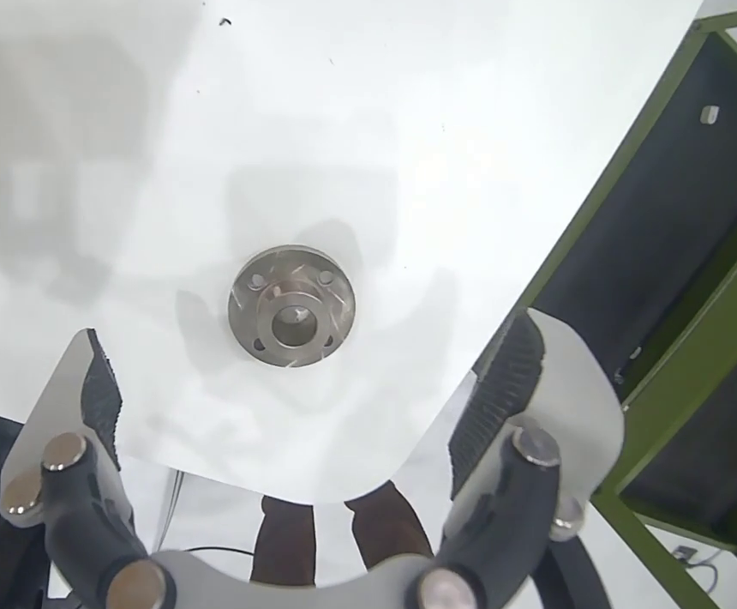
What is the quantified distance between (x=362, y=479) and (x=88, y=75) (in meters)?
0.232

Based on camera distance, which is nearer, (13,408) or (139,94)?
(139,94)

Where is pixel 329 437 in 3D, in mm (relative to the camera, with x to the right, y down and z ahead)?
(-22, 71, 218)

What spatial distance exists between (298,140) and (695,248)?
1011mm

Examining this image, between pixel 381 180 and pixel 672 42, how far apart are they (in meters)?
0.137

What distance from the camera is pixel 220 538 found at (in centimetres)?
96.8

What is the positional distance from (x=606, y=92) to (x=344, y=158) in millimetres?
115

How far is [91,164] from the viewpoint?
0.146 m

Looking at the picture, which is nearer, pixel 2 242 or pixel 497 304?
pixel 2 242

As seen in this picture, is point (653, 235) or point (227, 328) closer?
point (227, 328)

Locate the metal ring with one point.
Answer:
(290, 318)

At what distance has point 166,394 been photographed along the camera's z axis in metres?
0.189

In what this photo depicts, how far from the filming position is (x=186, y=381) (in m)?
0.188

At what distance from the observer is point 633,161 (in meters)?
0.791

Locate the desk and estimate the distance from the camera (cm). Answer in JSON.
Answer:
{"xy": [367, 50], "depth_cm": 15.6}

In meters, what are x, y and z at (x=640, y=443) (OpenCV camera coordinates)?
(0.324, 0.167, 0.523)

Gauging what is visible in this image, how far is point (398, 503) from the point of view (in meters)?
0.802

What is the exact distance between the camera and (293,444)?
215mm

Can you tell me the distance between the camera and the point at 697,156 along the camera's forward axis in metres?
0.819
